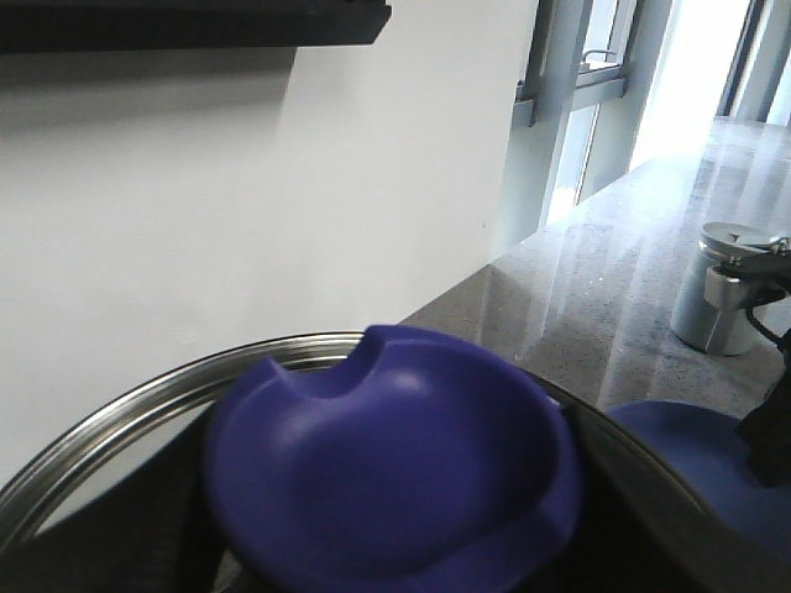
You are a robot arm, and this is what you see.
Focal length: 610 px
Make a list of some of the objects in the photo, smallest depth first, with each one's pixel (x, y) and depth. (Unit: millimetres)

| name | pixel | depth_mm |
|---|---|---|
| blue plate | [702, 445] | 461 |
| silver metal can | [708, 314] | 648 |

